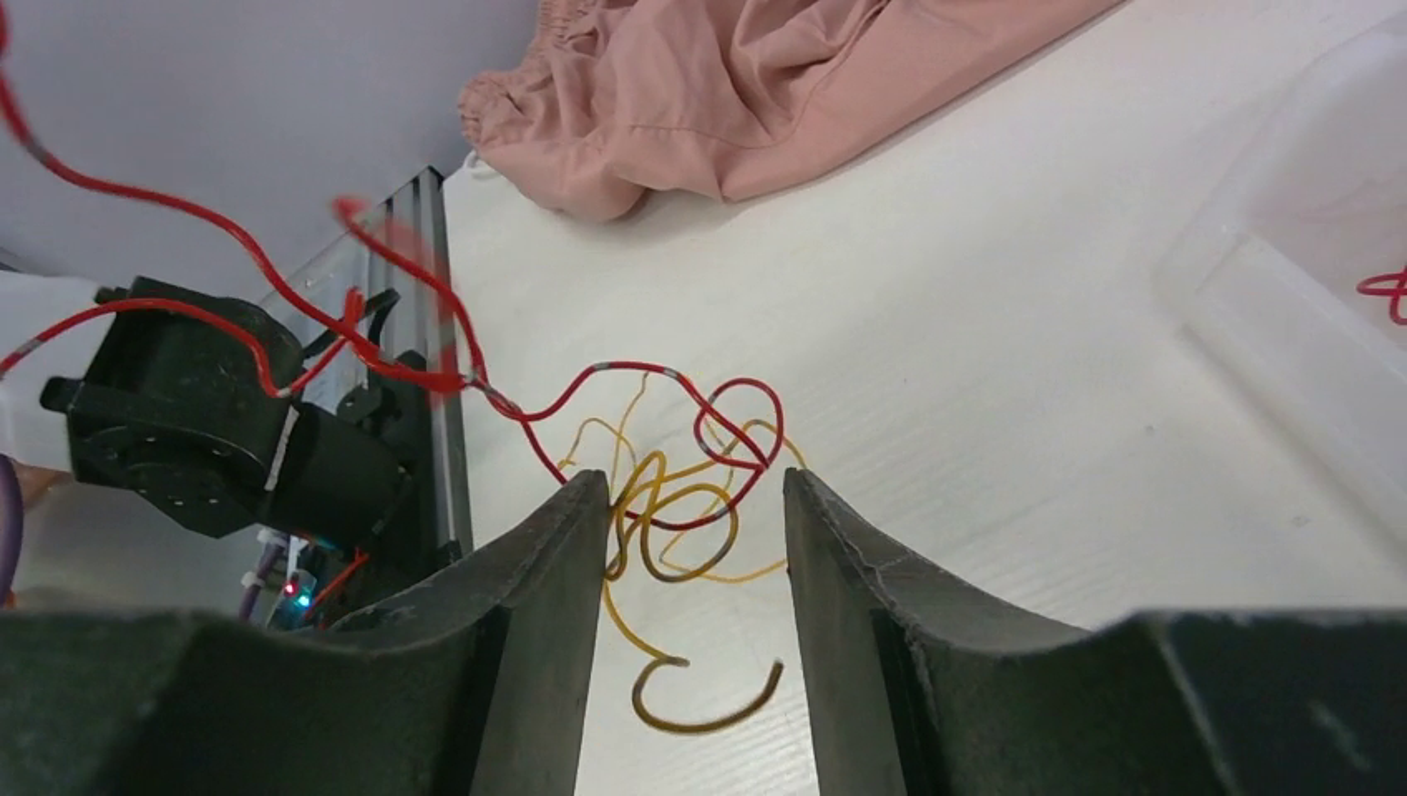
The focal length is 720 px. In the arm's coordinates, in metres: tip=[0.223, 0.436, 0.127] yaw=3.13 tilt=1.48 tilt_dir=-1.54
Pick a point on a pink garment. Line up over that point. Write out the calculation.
Pink garment: pixel (715, 98)
Spot straight below the gripper: (861, 624)
Gap right in the picture ≈ -0.028 m
Gap up in the picture ≈ 0.251 m
Picture right, in the arm's axes = (cos(yaw), sin(yaw)) = (cos(3.13), sin(3.13)) = (-1.000, 0.012)
Picture up, in the arm's axes = (-sin(yaw), cos(yaw)) = (-0.012, -1.000)
Move = gap right × picture right + gap up × picture up = -0.028 × (-1.000, 0.012) + 0.251 × (-0.012, -1.000) = (0.025, -0.251) m
Target = tip + move = (0.223, 0.436) + (0.025, -0.251) = (0.248, 0.185) m
Length of the move = √(0.025² + (-0.251)²) = 0.252 m
Lined up to begin with (within 0.02 m)? 0.252 ≥ 0.02, so no
